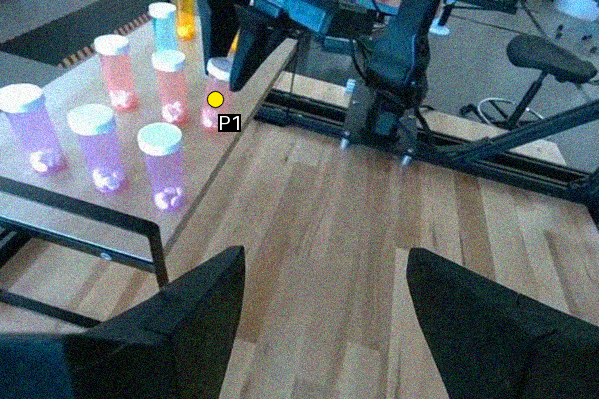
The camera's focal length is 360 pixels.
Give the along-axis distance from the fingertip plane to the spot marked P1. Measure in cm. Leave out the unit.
22.8

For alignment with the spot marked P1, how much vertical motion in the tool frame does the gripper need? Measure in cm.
up by 3.3

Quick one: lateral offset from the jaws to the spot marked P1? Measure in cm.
left by 8.5

